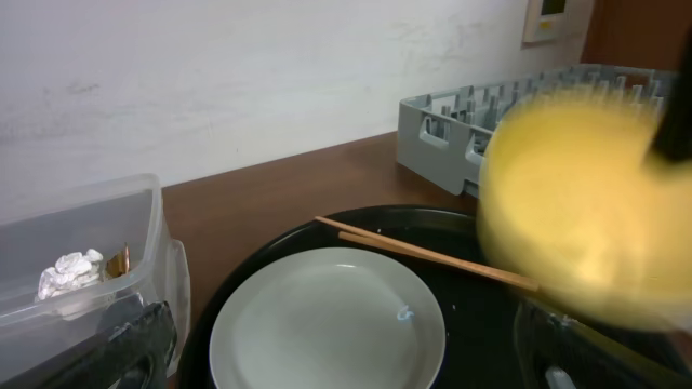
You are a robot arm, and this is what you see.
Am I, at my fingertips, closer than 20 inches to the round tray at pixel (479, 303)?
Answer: Yes.
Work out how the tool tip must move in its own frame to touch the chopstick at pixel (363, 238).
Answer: 0.8 inches to the right, then 5.7 inches down, then 10.3 inches forward.
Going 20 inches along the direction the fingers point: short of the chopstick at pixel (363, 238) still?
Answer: No.
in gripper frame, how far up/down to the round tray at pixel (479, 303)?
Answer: 6.2 inches down.
